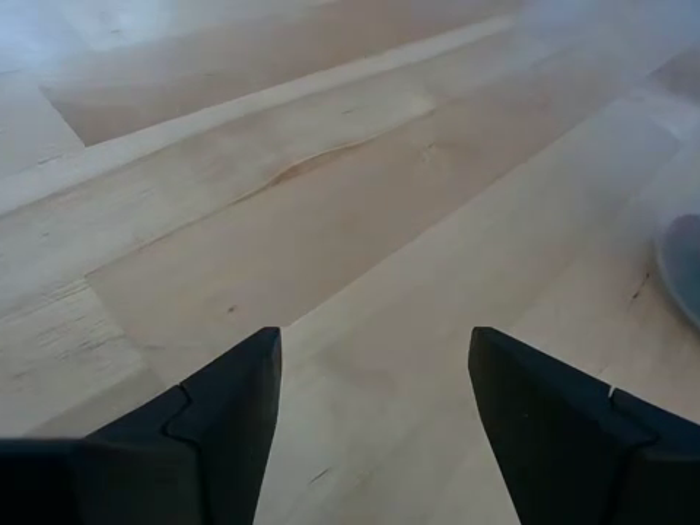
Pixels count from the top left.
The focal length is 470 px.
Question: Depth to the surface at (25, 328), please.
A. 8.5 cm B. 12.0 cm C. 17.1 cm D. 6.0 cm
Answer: B.

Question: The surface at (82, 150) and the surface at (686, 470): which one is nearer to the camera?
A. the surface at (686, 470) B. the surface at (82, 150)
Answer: A.

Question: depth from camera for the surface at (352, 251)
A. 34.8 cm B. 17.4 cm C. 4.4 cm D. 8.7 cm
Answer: B.

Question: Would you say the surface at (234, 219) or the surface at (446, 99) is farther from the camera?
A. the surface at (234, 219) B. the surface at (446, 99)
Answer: B.

